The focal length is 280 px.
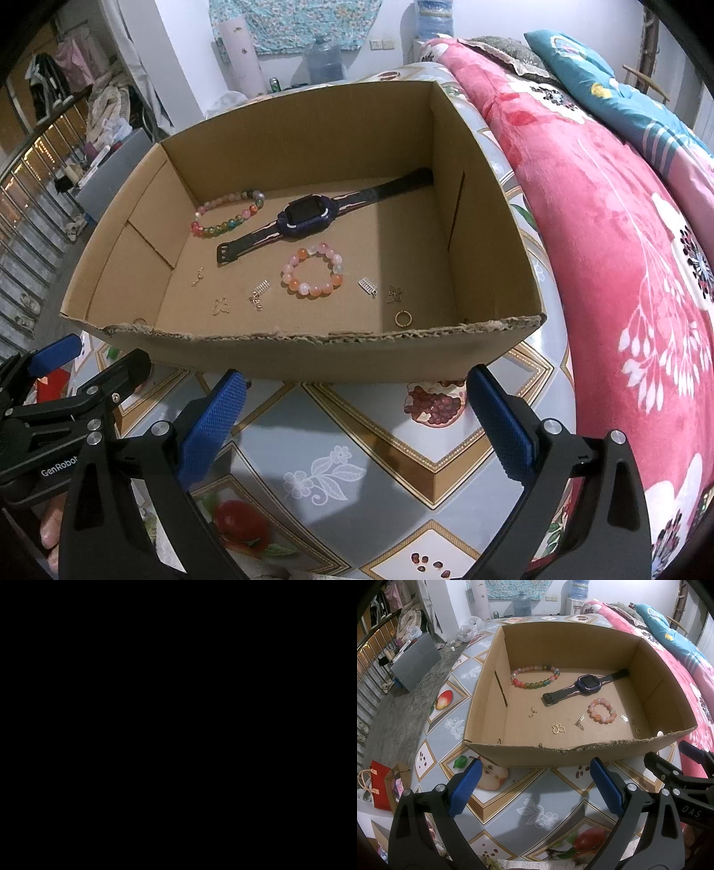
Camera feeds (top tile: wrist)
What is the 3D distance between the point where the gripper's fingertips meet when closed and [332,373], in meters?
0.023

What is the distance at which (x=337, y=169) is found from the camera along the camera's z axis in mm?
264

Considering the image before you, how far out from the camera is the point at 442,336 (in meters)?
0.084

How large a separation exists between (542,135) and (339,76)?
1.922m

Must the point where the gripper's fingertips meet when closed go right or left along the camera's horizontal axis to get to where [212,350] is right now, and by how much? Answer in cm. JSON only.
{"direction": "left", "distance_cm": 6.6}

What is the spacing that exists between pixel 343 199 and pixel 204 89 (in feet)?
6.280

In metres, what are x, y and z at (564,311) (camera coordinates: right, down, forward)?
(0.188, 0.015, 0.191)

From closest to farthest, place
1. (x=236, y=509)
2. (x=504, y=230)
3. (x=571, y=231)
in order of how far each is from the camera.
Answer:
(x=504, y=230)
(x=236, y=509)
(x=571, y=231)

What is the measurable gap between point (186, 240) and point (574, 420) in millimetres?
426

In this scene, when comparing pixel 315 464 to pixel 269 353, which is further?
pixel 315 464

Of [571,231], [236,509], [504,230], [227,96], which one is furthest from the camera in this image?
[227,96]

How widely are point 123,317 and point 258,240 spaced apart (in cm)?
15.5

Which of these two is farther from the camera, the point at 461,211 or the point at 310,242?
the point at 310,242

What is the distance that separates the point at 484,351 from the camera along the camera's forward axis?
0.103 metres

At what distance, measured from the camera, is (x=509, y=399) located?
0.254 feet

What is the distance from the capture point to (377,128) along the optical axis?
222 millimetres

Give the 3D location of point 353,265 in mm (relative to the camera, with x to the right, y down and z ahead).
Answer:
(0, -26, 230)

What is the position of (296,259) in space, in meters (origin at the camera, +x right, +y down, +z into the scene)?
(-0.050, -0.031, 0.233)

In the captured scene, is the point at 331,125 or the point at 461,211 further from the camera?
the point at 331,125

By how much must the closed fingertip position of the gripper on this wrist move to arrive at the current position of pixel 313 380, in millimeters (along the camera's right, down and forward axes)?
(-28, 20, 46)

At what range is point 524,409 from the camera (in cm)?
7.2

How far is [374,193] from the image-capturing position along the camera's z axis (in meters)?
0.261

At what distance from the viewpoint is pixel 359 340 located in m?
0.090

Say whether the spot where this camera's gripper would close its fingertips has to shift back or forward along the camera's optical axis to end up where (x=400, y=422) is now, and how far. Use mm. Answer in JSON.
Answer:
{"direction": "forward", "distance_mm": 40}

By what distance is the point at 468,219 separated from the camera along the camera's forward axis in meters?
0.155

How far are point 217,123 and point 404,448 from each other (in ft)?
1.062

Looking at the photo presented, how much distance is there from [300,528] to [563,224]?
0.345 metres
